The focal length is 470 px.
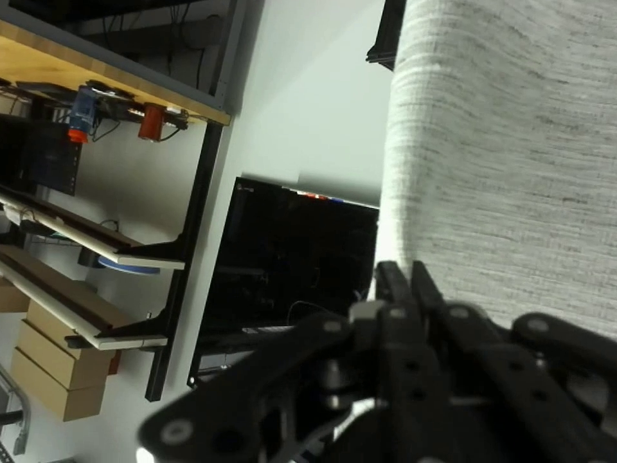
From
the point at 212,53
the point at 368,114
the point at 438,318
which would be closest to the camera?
the point at 438,318

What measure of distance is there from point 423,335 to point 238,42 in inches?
93.40

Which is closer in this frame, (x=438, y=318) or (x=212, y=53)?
(x=438, y=318)

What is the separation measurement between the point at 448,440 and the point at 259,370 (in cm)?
4.3

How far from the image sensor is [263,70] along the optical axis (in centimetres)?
218.5

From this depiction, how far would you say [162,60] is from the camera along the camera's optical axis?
258.9cm

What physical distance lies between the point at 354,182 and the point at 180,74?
1.24m

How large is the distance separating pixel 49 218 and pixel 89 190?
2.267 feet

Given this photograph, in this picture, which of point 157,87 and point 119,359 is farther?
point 119,359

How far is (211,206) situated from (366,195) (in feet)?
2.88

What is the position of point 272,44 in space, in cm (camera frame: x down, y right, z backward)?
(-85.6, -16.6, -215.9)

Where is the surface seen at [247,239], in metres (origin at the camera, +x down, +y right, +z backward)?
(0.037, -0.286, -2.203)

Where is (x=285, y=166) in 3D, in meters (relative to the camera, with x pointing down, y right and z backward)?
(-0.285, -0.101, -2.081)

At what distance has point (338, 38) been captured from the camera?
6.348ft

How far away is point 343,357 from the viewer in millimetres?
119

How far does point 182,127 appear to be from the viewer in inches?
94.22

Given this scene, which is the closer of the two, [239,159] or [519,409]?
[519,409]

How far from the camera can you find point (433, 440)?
7.5cm

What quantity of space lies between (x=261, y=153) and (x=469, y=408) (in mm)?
2133

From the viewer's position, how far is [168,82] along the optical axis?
6.374 feet

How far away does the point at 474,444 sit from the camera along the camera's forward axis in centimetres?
8.5

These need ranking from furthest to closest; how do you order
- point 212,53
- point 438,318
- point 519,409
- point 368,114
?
point 212,53 → point 368,114 → point 438,318 → point 519,409

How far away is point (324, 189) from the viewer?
194.9 centimetres
